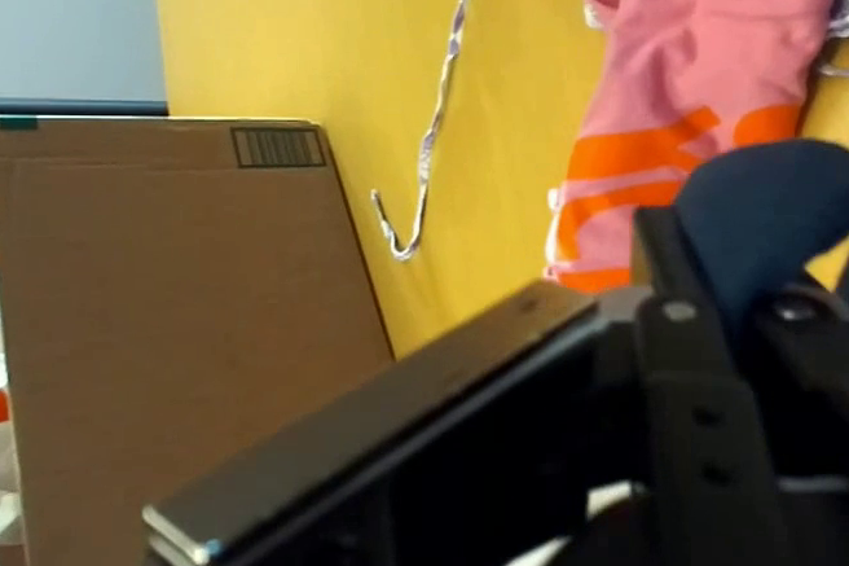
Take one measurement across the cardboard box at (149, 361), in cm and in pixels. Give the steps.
Actual size: about 25.4 cm
Endpoints: (9, 388), (380, 319)
Apparent size = sqrt((380 - 9)^2 + (388 - 319)^2) = 377 px
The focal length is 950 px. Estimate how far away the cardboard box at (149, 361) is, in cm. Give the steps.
Depth = focal length * actual size / apparent size = 950 * 25.4 / 377 = 64.0 cm
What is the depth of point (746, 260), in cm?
14.3
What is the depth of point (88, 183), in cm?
64.9
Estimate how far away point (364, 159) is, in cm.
75.9
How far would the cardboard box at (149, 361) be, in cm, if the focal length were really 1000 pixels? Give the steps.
Depth = focal length * actual size / apparent size = 1000 * 25.4 / 377 = 67.4 cm
